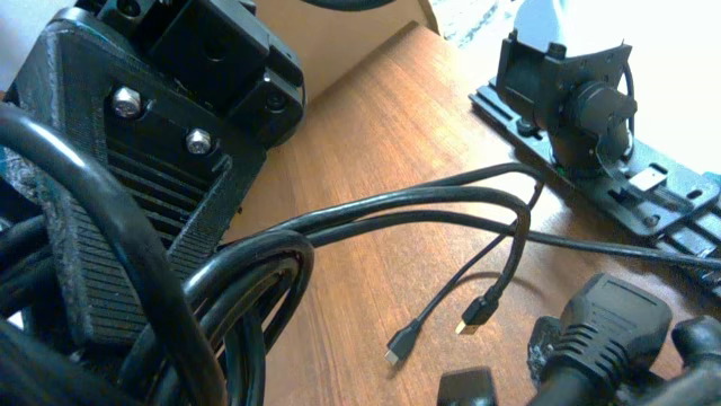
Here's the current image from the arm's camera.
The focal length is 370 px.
Between the point at 201,31 and the point at 561,193, the nearer to the camera turns out to be the point at 201,31.
Between the point at 403,117 and the point at 484,138, the nearer to the camera turns out to be the point at 484,138.
Between the point at 80,112 and the point at 416,316, the nearer to the camera turns out to be the point at 80,112.
The point at 43,65 lies at roughly 8.6 cm from the camera.
Measured point to point, the point at 43,65 and the point at 403,117 are 55.5 cm apart.
